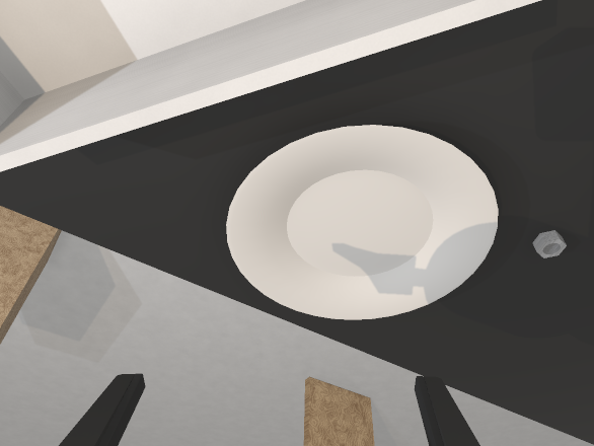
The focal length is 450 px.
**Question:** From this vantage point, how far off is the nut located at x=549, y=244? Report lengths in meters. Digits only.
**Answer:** 0.29

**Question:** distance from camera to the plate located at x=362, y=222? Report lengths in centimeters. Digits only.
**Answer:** 28

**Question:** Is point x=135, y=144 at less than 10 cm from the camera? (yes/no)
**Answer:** no

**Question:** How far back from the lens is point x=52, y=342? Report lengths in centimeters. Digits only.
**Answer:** 200

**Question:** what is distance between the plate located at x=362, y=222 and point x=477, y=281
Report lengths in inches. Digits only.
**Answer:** 4

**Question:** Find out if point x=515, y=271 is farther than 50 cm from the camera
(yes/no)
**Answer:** no

